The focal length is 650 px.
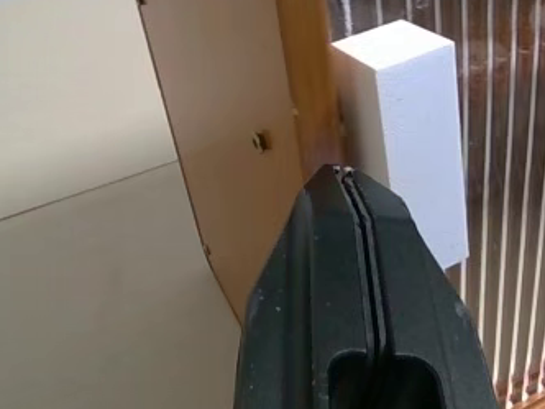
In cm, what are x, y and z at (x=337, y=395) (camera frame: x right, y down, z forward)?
(0.7, 2.0, 7.0)

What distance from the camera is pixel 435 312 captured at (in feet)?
0.242

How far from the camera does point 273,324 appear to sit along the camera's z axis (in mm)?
72

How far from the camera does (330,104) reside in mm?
109

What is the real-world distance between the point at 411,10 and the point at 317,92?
2.3 centimetres

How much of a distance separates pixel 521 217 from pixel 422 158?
5.2cm

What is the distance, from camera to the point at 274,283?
7.7cm

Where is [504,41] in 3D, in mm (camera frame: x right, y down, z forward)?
(45, -32, 122)

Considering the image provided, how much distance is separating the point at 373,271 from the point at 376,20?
0.049 meters

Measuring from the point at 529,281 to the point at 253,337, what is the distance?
0.112 meters

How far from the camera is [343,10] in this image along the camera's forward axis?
10.4cm

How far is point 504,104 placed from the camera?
0.130 m

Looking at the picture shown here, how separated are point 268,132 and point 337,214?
0.045 m

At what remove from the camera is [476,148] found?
0.132m

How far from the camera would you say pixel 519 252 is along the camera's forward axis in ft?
0.503

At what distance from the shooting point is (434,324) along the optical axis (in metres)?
0.072

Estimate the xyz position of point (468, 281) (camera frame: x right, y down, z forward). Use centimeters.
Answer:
(4.6, 1.8, 15.2)
